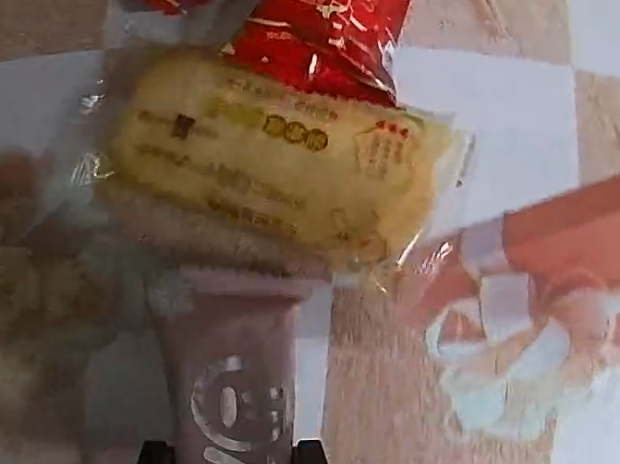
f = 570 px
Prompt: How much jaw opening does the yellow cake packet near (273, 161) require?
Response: 3.5 centimetres

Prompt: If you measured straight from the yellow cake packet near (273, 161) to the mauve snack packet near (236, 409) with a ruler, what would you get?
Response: 5.7 centimetres

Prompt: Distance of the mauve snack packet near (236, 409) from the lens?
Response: 12.3 centimetres

